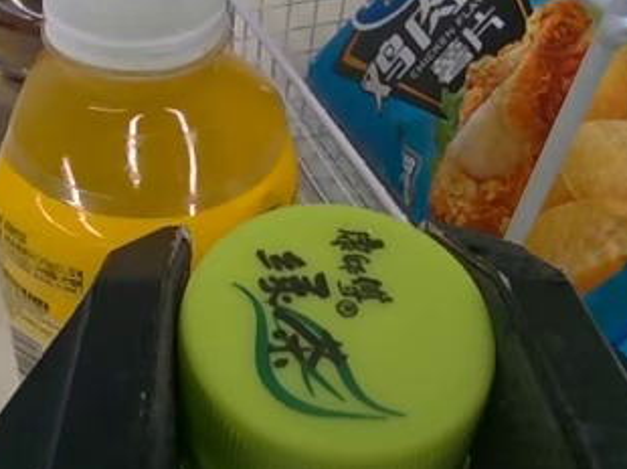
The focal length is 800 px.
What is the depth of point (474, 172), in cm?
22.9
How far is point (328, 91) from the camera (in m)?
0.307
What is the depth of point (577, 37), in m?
0.210
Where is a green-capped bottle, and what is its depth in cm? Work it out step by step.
Pixel: (338, 336)
Endpoints: (185, 433), (472, 431)
Span in the image = sqrt((472 - 185)^2 + (433 - 431)^2) = 287 px
True span ≈ 2.6 cm
Depth = focal length * true span / span in the image = 800 * 2.6 / 287 = 7.2 cm
